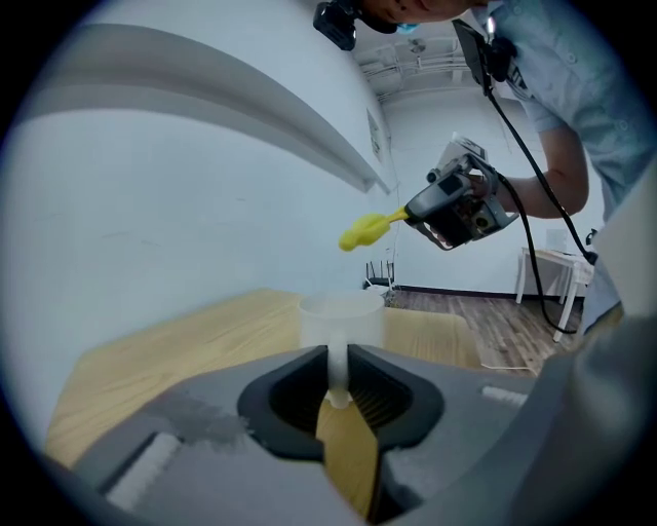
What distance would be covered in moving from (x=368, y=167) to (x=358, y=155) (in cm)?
24.9

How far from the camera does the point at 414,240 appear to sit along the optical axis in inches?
79.41

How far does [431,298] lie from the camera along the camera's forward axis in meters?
1.947

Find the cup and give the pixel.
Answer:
[341, 313]

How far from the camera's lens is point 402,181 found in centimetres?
182.2

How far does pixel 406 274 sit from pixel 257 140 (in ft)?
7.479

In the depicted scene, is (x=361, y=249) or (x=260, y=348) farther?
(x=361, y=249)

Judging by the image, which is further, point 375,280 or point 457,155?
point 375,280

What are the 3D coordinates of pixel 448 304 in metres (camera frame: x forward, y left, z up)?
(1.704, -1.512, -0.497)

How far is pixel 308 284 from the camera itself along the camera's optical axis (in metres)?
0.800

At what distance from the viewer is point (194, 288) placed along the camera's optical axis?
1.162 ft

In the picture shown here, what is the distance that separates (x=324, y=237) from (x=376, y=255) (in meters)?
0.991

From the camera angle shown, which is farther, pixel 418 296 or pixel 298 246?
pixel 418 296

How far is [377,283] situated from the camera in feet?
4.950

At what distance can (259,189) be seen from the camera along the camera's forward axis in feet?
1.682

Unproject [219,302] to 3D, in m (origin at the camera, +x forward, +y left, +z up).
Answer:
(0.407, 0.340, -0.111)

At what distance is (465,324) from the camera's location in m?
0.209

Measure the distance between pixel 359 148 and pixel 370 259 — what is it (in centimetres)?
106.4
